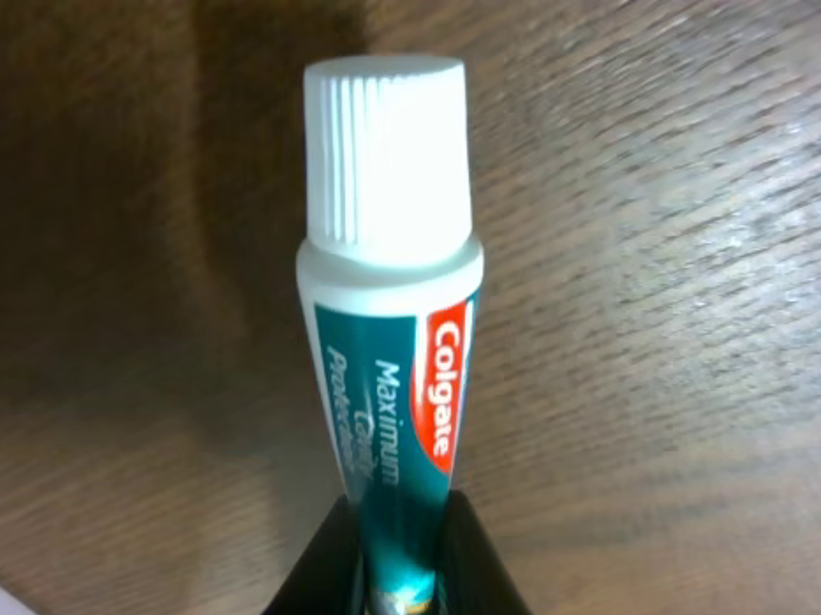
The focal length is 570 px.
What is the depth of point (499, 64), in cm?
7.1
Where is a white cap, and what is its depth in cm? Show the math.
Location: (384, 99)
Opposite edges: (307, 162), (468, 159)
Size in the image = sqrt((468 - 307)^2 + (162 - 159)^2) = 161 px
Real size: about 1.7 cm
Distance from the camera = focal length * real size / size in the image = 570 * 1.7 / 161 = 6.0 cm
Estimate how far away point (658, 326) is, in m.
0.092
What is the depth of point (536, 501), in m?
0.113
